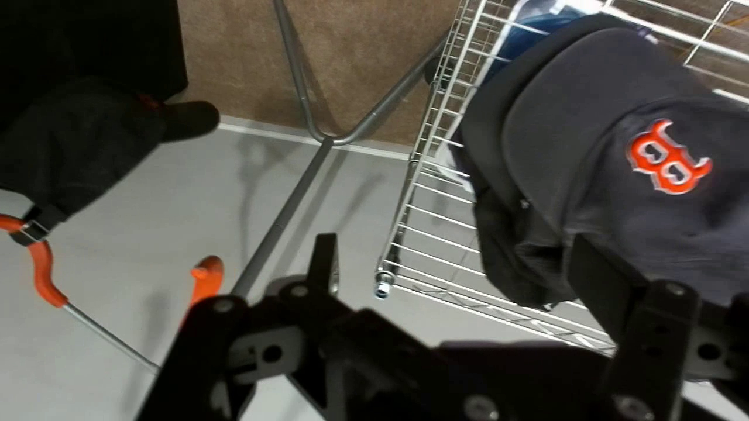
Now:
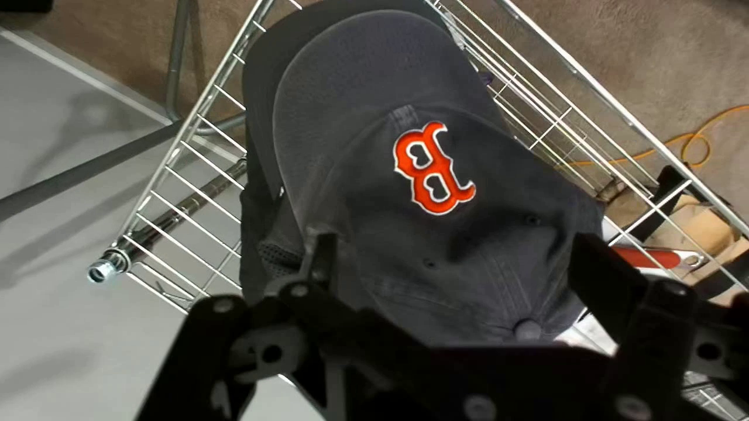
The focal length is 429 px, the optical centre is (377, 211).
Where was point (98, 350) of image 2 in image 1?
hidden
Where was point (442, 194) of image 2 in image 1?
[682, 176]
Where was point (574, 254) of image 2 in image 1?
on the gripper
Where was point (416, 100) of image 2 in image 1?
[634, 107]
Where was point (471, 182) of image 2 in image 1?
[706, 158]
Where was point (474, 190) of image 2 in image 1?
[710, 164]
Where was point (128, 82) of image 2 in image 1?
[259, 118]
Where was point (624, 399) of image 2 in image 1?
on the gripper
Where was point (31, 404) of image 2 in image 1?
hidden
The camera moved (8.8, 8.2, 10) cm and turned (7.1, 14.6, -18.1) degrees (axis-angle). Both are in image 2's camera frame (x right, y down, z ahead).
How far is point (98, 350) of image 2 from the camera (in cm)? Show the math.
Same point in image 1: hidden, so can't triangulate
Depth: about 67.0 cm
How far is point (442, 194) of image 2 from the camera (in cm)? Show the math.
Same point in image 1: (682, 176)
Lens distortion: small
Corrected for the turn = (682, 176) rotated by (-7.1, -14.6, 18.1) degrees = (532, 299)
Parallax in y = 299 - 194 = 105 px
Pixels from centre = 299 - 211 = 88 px
Depth = (focal length * move down - pixels from centre * move ahead) / parallax = (429 * 8.2 - 88 * 10) / 105 = (3517.8 - 880) / 105 = 2637.8 / 105 = 25.1 cm
